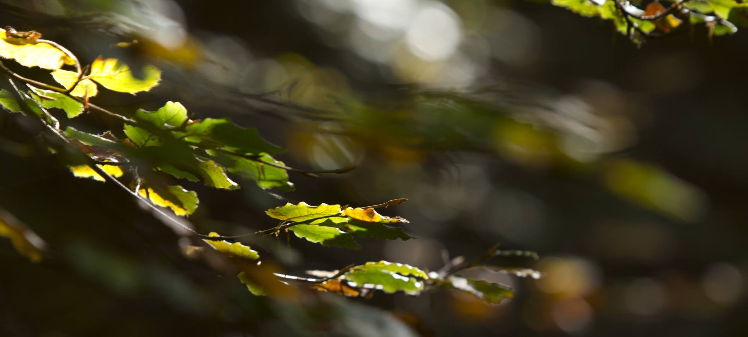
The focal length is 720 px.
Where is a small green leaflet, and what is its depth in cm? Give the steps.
Pixel: (324, 236)
Edge pixels: (288, 228), (360, 246)
Span in pixels = sqrt((360 - 288)^2 + (246 - 228)^2) = 74 px
Real span ≈ 5.7 cm
Depth = focal length * real span / span in pixels = 720 * 5.7 / 74 = 55.5 cm
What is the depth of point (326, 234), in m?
0.550
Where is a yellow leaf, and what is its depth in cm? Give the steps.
Pixel: (123, 75)
Edge pixels: (90, 71), (158, 81)
Span in pixels = sqrt((158 - 90)^2 + (81 - 71)^2) = 69 px
Real span ≈ 5.0 cm
Depth = focal length * real span / span in pixels = 720 * 5.0 / 69 = 52.2 cm
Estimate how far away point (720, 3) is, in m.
0.609
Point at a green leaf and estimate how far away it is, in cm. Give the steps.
Pixel: (228, 137)
Edge pixels: (185, 128), (282, 149)
Span in pixels = sqrt((282 - 185)^2 + (149 - 128)^2) = 99 px
Real span ≈ 7.2 cm
Depth = focal length * real span / span in pixels = 720 * 7.2 / 99 = 52.4 cm
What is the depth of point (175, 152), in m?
0.514
